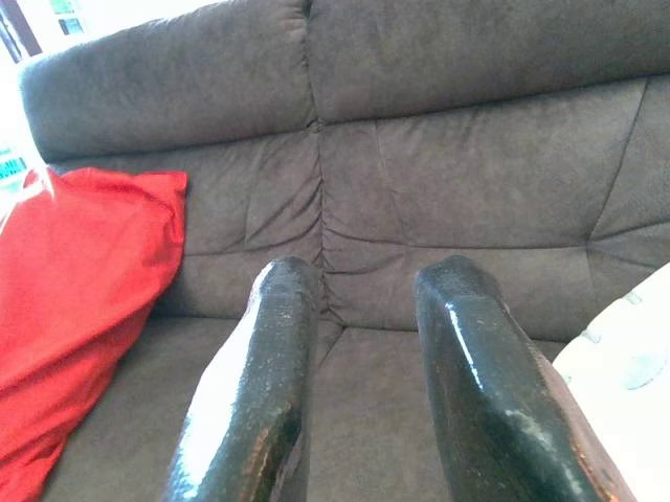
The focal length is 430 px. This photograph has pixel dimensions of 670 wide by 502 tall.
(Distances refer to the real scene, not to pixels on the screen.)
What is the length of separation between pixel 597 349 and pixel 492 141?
0.292 meters

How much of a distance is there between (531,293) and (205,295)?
20.74 inches

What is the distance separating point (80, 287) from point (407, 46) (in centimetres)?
59.7

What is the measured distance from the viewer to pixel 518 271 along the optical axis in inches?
21.62

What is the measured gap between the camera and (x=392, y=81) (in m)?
0.569

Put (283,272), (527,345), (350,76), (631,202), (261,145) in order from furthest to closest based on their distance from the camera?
(261,145), (350,76), (631,202), (283,272), (527,345)

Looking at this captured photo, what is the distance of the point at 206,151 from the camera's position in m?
0.745

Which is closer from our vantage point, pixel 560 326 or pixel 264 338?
pixel 264 338

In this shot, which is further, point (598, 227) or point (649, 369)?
point (598, 227)

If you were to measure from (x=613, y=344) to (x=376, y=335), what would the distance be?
1.154ft

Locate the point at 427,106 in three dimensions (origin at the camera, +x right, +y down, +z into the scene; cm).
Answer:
(12.3, -18.6, 57.2)

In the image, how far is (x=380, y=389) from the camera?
0.536 meters

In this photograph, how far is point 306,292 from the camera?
80 millimetres

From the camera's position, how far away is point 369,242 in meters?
0.640

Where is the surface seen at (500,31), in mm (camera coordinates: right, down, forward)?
(192, -247, 494)

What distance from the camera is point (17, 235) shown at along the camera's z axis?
0.725m

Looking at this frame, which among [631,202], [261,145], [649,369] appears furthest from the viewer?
[261,145]

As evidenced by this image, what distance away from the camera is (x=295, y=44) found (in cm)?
62.6

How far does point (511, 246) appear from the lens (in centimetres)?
55.0

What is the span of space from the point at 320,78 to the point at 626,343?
0.502m

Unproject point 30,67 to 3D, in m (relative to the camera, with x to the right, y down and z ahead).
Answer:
(-0.604, -0.350, 0.847)

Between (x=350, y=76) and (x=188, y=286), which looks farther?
(x=188, y=286)

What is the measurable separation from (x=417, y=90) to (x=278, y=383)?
563 millimetres
